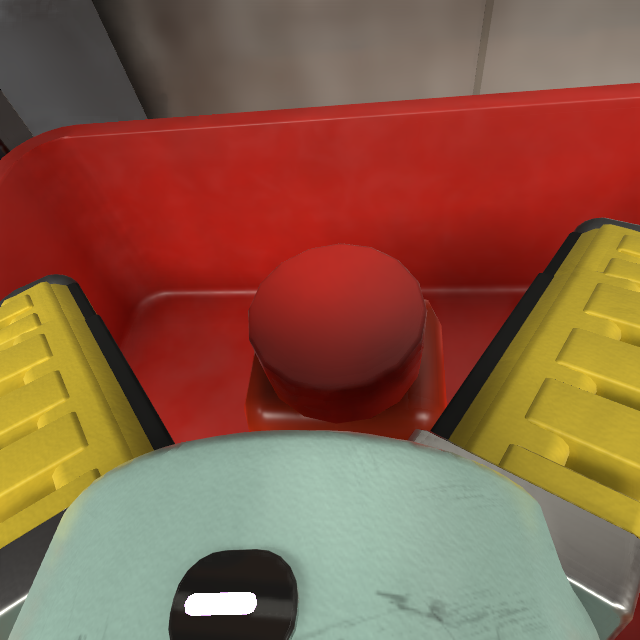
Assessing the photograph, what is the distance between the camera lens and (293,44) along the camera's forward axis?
54.4 centimetres

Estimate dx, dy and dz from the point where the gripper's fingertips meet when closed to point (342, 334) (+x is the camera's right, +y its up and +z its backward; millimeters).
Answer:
(7, -10, -21)

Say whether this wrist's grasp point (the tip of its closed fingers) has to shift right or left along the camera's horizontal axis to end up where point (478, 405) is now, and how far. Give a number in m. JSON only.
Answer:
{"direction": "right", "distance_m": 0.024}

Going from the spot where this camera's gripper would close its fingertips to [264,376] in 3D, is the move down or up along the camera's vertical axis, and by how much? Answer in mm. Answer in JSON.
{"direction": "down", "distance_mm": 25}

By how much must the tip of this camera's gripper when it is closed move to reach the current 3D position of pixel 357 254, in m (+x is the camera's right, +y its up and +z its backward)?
(0.013, 0.016, -0.038)

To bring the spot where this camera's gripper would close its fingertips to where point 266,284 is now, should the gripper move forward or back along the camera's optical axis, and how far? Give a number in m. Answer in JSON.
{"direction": "forward", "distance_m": 0.035}

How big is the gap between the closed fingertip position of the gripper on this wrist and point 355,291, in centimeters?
3.1

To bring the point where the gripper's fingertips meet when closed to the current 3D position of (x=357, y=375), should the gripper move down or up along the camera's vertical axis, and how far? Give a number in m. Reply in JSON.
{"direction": "down", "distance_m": 0.021}

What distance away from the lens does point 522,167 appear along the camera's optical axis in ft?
0.864

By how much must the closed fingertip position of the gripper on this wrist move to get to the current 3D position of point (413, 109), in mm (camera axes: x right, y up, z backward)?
(49, 105, -128)

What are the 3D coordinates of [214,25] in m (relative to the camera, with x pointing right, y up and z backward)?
(-0.120, 0.336, -0.534)

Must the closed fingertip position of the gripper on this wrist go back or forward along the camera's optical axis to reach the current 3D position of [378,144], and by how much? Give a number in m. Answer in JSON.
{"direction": "forward", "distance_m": 0.143}

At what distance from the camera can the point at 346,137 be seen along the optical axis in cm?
25.9

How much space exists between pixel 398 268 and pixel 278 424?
6.5 cm

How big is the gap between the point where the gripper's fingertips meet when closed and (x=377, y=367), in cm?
2.8

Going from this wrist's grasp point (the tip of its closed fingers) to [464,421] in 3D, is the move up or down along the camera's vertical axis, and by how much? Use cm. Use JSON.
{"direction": "down", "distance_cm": 2.0}

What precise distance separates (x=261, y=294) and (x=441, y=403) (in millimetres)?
69

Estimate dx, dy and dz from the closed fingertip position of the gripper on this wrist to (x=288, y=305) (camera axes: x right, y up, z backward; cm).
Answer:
(-1.0, -0.1, -2.9)

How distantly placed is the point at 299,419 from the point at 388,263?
0.059 meters

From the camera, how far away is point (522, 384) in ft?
0.226
